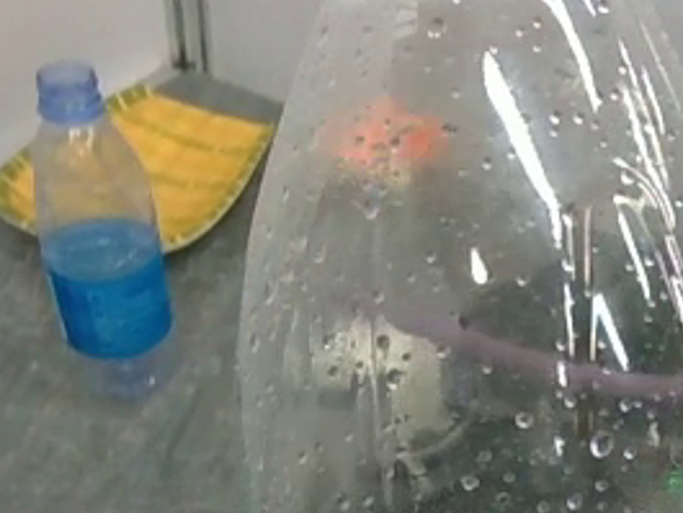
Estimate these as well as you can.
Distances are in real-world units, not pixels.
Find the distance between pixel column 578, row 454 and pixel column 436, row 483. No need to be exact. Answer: 12 mm
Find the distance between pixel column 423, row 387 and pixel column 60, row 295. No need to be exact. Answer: 584 mm
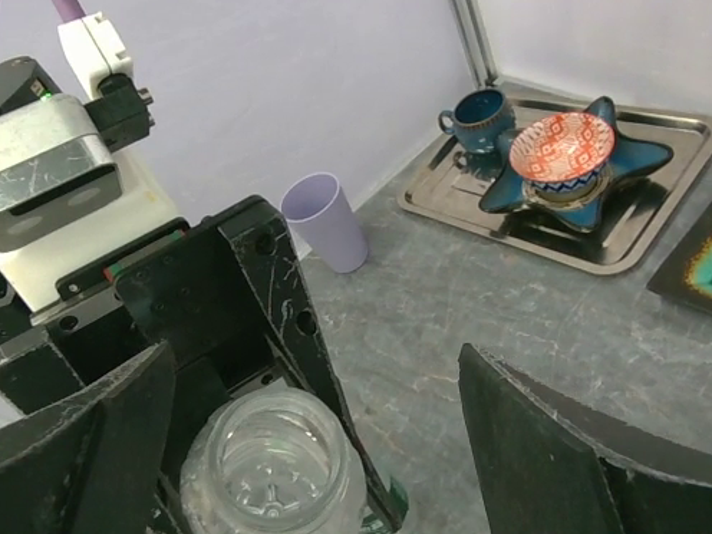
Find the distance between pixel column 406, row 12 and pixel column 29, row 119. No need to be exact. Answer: 803 mm
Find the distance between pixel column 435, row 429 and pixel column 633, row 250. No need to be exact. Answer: 291 mm
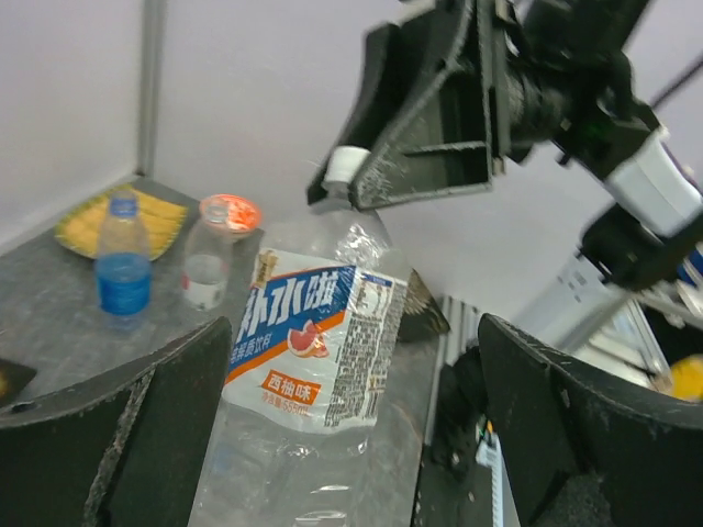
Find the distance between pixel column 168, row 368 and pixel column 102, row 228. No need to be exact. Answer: 504 mm
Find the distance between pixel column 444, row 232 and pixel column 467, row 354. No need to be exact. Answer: 318 mm
